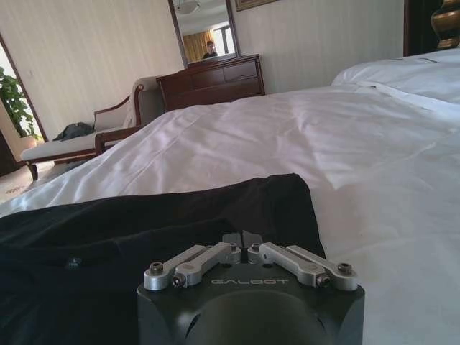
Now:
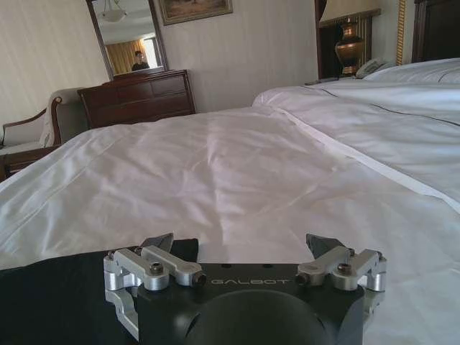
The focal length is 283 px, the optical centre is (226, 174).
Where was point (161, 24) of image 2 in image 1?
[234, 10]
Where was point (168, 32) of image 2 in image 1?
[241, 18]
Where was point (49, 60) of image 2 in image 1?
[133, 51]
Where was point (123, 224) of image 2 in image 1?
[227, 178]
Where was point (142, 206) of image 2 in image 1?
[242, 164]
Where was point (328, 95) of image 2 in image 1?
[431, 63]
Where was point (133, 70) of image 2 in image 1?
[205, 58]
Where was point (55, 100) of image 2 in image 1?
[138, 87]
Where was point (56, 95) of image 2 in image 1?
[139, 82]
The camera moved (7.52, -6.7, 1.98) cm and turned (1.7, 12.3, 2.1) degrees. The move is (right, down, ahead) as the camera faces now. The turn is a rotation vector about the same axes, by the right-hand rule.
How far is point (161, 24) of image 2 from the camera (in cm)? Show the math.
Same point in image 1: (234, 10)
Lens distortion: small
Corrected for the turn = (234, 10) rotated by (-1.7, -12.3, -2.1) degrees = (167, 19)
Shift in x = 167 - 161 = 6 px, too small to triangulate
Estimated depth ≈ 319.4 cm
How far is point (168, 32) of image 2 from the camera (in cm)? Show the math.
Same point in image 1: (241, 18)
Lens distortion: small
Corrected for the turn = (241, 18) rotated by (-1.7, -12.3, -2.1) degrees = (174, 27)
Shift in x = 174 - 168 = 6 px, too small to triangulate
Estimated depth ≈ 323.5 cm
